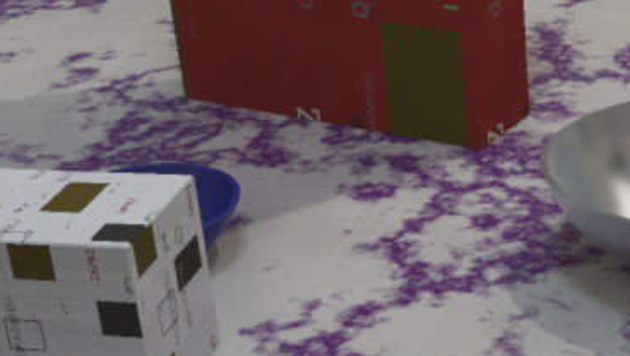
range to the point at x=452, y=94 (cm)	83.1
the point at x=475, y=43 z distance from camera (cm)	81.1
the point at x=452, y=94 to the box @ x=38, y=293 straight line (cm)	30.1
the box @ x=38, y=293 depth from viewpoint (cm)	60.6
farther from viewpoint the point at x=60, y=250 vs the point at x=428, y=249	point at x=428, y=249
closer to camera (the point at x=536, y=17 vs the point at x=55, y=206)	point at x=55, y=206
